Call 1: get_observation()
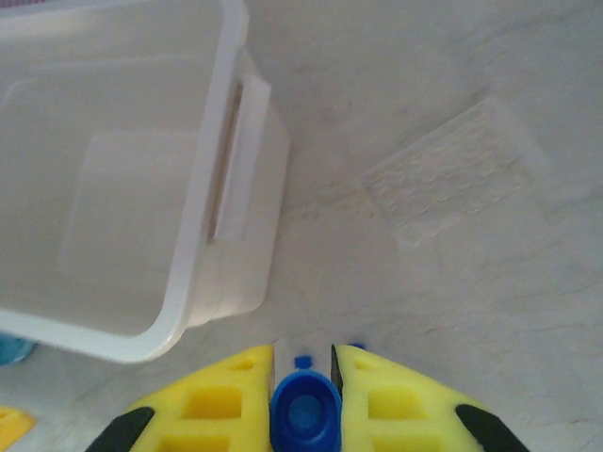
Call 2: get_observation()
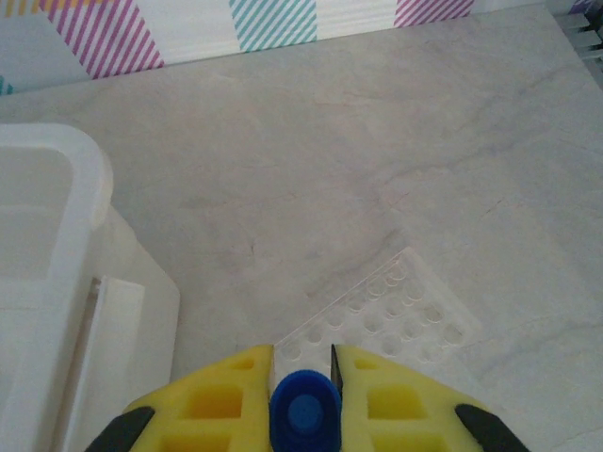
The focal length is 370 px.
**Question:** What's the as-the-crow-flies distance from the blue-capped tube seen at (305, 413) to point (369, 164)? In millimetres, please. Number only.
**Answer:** 295

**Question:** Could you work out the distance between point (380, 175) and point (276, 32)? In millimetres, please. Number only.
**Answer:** 202

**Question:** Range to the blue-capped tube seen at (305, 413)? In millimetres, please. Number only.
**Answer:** 75

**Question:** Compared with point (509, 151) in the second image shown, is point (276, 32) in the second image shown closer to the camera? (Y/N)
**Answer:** N

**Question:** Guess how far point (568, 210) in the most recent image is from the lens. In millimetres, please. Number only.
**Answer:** 315

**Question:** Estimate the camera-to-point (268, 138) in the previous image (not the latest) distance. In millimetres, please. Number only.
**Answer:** 318

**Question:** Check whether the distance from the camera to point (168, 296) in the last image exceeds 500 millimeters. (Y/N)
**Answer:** N

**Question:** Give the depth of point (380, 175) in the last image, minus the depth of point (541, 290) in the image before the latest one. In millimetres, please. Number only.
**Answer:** 51

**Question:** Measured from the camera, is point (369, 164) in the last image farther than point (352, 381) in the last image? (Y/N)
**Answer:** Y

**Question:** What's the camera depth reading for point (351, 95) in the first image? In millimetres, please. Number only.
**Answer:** 375

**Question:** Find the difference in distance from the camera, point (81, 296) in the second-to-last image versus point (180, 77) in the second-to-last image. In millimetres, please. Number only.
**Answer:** 106

